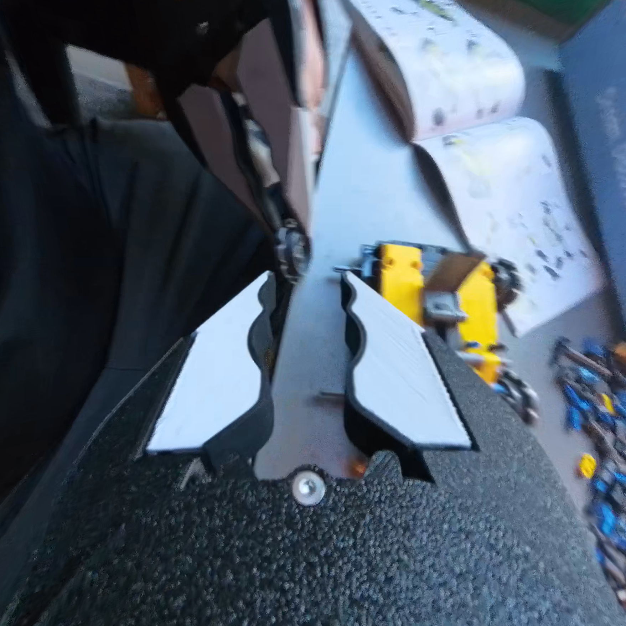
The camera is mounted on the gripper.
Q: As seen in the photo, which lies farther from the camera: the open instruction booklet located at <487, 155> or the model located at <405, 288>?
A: the open instruction booklet
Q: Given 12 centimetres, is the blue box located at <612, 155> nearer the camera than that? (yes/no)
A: no
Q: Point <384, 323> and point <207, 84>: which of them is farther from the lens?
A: point <207, 84>
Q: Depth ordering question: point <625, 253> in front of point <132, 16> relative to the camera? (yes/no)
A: no
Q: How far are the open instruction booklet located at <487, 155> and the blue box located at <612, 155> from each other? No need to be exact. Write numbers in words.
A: twelve centimetres
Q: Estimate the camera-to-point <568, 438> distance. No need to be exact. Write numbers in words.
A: twenty-two centimetres
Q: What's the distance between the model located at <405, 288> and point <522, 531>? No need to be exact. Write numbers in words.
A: fourteen centimetres
